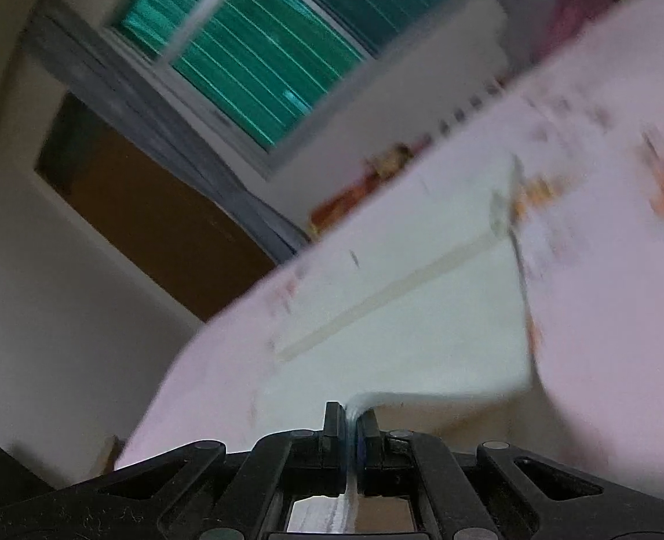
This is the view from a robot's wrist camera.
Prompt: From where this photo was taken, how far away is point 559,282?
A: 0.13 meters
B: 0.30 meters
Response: B

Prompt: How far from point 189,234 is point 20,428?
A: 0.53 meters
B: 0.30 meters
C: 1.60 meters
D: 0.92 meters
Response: C

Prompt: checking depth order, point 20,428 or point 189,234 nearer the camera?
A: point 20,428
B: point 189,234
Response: A

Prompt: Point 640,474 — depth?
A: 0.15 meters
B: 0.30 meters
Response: A

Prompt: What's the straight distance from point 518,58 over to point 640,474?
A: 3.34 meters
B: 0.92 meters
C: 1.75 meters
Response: C

